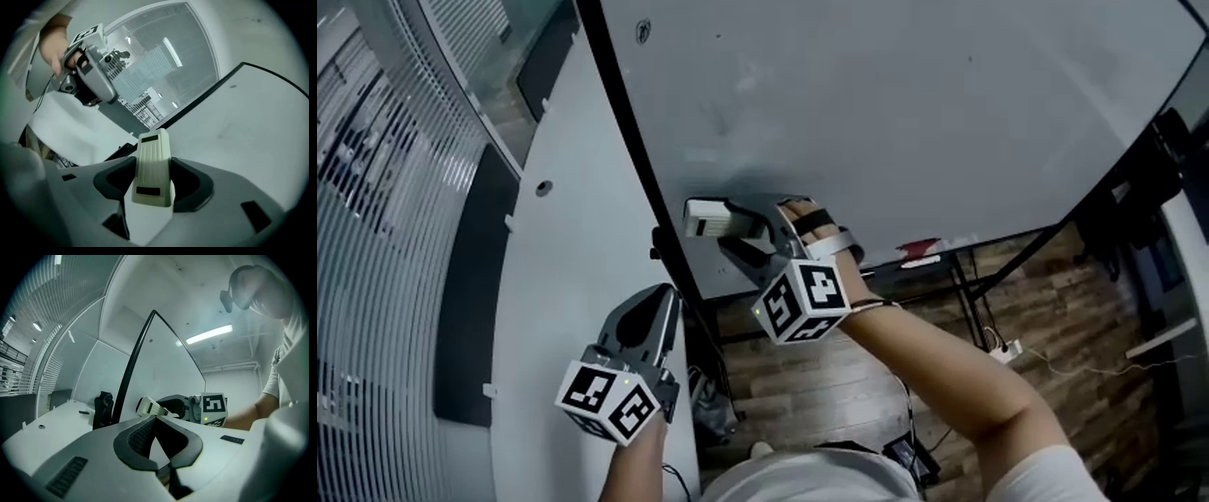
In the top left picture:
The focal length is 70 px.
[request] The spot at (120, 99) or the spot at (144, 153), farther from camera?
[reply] spot at (120, 99)
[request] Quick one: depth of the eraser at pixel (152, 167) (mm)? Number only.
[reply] 89
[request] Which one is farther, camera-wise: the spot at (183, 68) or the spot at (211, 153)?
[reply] spot at (183, 68)
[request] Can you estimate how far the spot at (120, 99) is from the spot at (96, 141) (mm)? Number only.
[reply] 486
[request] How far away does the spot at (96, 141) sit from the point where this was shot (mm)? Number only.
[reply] 524
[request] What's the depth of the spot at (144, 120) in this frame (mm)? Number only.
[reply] 942
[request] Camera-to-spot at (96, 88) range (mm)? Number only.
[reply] 79
